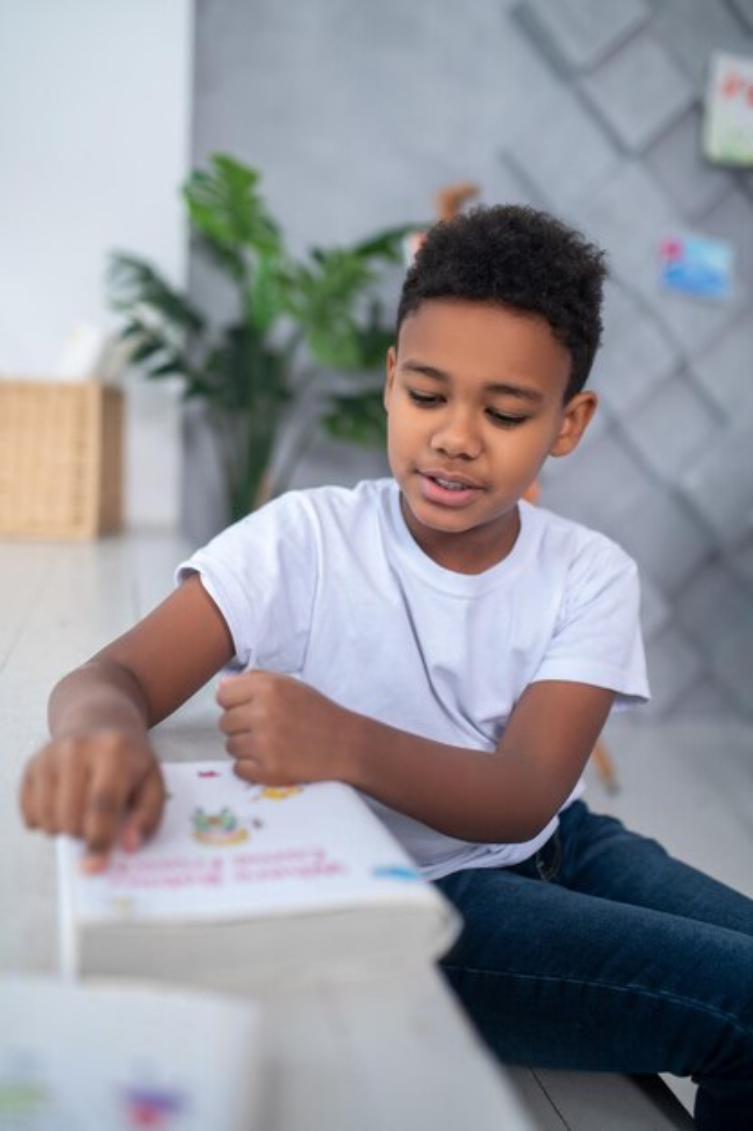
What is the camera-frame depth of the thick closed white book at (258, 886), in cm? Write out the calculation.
Opposite edges: (59, 916), (458, 916)
Actual span across the view ~ 15.8 cm
Span in pixels = 458 - 59 = 399 px
Focal length ~ 1100 px
Depth = focal length * actual span / span in pixels = 1100 * 15.8 / 399 = 43.6 cm
